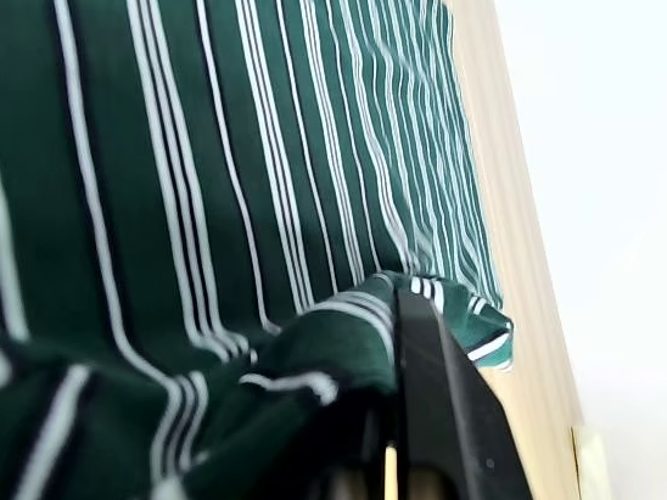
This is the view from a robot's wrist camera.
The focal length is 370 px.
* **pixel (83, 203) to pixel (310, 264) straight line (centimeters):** 7
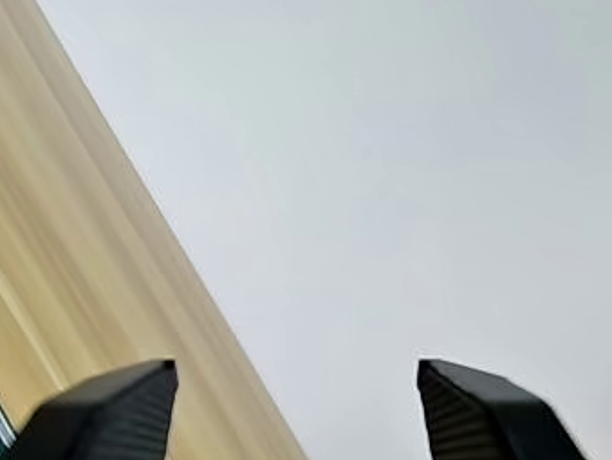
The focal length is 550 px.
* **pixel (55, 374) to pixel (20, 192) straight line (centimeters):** 15
